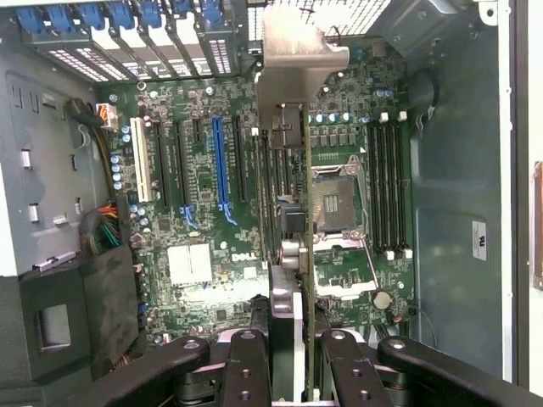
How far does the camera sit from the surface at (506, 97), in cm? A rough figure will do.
The surface at (506, 97) sits 22 centimeters from the camera.
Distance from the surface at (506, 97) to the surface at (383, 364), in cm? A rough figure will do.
The real-world distance between the surface at (383, 364) and the surface at (506, 97) is approximately 21 centimeters.
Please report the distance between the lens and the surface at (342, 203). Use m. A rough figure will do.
From the viewpoint of this photo, the surface at (342, 203) is 0.36 meters away.
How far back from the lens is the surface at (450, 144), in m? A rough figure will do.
The z-distance from the camera to the surface at (450, 144) is 0.29 meters.
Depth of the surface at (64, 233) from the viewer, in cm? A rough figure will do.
Looking through the camera, the surface at (64, 233) is about 27 centimeters away.
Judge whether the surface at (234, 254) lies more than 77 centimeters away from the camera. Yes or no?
No.
